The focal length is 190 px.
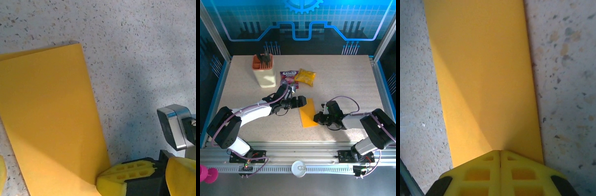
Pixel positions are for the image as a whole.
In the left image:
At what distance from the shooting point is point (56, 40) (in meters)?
0.19

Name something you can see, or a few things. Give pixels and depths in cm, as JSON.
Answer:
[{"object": "long orange-yellow strip", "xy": [46, 126], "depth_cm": 18.0}]

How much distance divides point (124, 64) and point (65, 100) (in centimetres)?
10.4

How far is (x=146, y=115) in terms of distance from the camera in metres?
0.29

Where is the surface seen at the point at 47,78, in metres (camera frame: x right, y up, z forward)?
(-0.048, 0.019, 0.182)

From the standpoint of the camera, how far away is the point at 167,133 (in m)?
0.21

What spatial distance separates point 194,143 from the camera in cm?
18.7

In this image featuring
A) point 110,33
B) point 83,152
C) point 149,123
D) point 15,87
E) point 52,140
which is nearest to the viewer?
point 15,87

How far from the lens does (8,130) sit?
156 millimetres

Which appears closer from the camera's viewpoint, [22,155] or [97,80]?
[22,155]

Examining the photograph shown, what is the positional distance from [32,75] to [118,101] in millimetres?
118

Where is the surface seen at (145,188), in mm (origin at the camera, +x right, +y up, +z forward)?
(45, -87, 188)

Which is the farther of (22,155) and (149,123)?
(149,123)

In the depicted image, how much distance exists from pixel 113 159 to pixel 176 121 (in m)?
0.09

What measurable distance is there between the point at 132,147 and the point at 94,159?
67 millimetres

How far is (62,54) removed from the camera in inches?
7.63

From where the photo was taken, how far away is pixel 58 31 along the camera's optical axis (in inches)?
7.55

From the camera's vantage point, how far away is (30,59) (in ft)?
0.56
